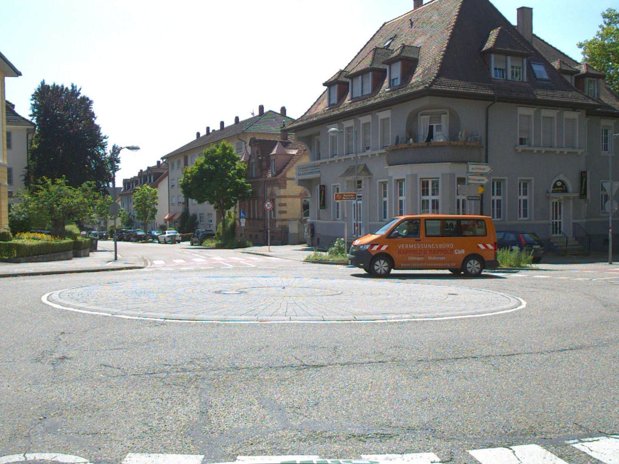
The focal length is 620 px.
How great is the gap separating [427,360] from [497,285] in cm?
1064

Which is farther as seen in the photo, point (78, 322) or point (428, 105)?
point (428, 105)

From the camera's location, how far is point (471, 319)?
9.66m

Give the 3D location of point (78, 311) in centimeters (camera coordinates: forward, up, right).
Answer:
(1022, -125, -380)

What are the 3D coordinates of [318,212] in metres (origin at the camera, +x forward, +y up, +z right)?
(46.31, 1.41, 0.70)

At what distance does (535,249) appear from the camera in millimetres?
29192

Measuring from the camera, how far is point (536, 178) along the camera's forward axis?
35903mm

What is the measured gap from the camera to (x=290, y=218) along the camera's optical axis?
175 ft

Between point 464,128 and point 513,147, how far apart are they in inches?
143

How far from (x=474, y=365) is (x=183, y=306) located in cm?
571

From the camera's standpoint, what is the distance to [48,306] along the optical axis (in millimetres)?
10996

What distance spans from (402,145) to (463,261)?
1371 centimetres

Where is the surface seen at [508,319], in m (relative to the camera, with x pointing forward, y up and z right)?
(9.80, -1.30, 3.10)

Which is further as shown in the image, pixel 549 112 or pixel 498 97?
pixel 549 112

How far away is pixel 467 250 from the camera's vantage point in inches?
798

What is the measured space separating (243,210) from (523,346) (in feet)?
149

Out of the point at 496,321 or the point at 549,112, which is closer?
the point at 496,321

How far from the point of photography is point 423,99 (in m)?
32.7

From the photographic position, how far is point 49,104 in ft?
171

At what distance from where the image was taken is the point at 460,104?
33.2 metres

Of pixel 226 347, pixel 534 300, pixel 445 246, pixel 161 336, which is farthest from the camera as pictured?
pixel 445 246

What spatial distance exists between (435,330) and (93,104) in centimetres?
5379

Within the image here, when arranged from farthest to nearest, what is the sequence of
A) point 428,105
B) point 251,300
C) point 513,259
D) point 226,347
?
point 428,105, point 513,259, point 251,300, point 226,347
